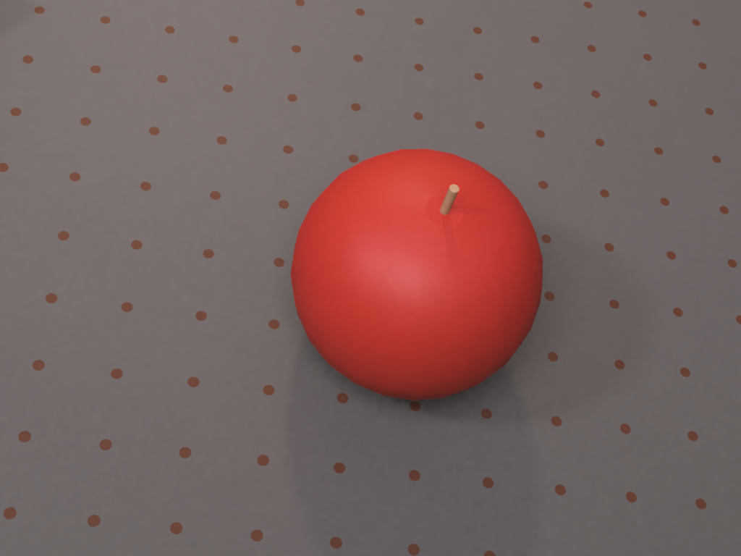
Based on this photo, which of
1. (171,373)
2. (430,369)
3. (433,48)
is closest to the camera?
(430,369)

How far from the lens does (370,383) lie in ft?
1.042

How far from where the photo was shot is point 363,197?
1.011 ft

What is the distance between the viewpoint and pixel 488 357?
31.2cm

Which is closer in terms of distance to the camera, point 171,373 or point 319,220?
point 319,220

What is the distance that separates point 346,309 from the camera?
0.304 meters

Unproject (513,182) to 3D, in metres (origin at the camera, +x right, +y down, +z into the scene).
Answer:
(0.048, -0.032, 0.396)

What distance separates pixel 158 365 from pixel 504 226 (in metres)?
0.106

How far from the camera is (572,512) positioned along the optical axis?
33.9 cm

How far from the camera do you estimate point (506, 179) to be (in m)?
0.396

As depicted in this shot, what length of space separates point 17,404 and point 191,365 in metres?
0.049

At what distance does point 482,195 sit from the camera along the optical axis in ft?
1.021

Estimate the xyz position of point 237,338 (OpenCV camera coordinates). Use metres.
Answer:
(-0.039, 0.018, 0.347)

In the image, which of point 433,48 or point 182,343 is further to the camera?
point 433,48

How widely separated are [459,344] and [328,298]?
36 millimetres

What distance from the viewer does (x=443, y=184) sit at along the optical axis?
31.0 cm

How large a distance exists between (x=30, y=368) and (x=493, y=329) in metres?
0.129

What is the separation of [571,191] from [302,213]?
0.093 metres

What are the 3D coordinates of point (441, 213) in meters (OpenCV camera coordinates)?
(0.018, -0.016, 0.304)

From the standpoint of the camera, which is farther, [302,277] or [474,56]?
[474,56]

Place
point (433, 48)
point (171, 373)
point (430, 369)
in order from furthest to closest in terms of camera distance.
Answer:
point (433, 48), point (171, 373), point (430, 369)

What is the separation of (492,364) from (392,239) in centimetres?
4.5

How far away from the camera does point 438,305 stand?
0.979 ft
